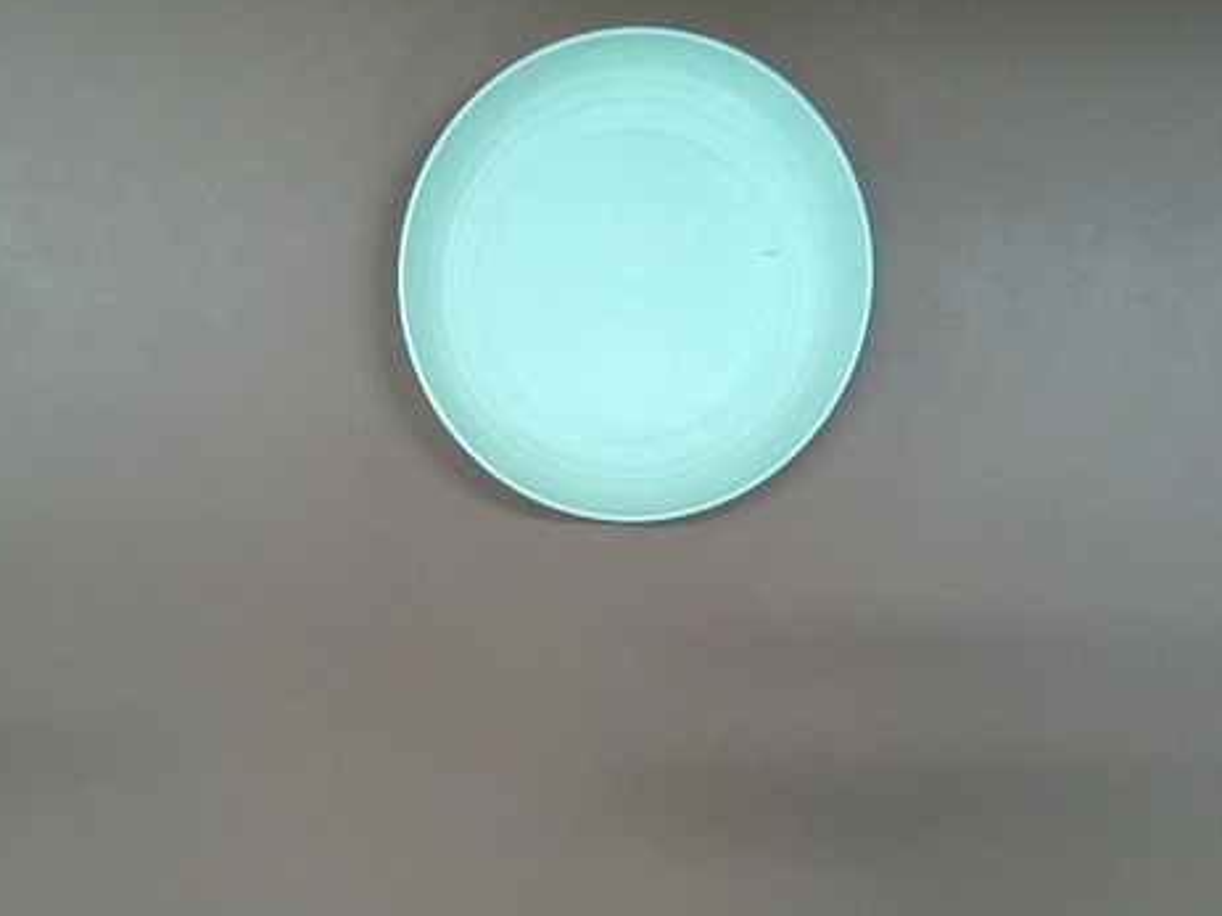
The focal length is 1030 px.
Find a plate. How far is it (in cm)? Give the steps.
Pixel: (637, 262)
Edges: (464, 446), (806, 104)
Apparent size = √((806 − 464)² + (446 − 104)²) = 484 px
Actual size ≈ 22.3 cm
Distance = focal length × actual size ÷ apparent size = 1030 × 22.3 ÷ 484 = 47.5 cm
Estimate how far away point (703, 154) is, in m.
0.491
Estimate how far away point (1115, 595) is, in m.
0.543
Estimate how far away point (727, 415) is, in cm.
51.5
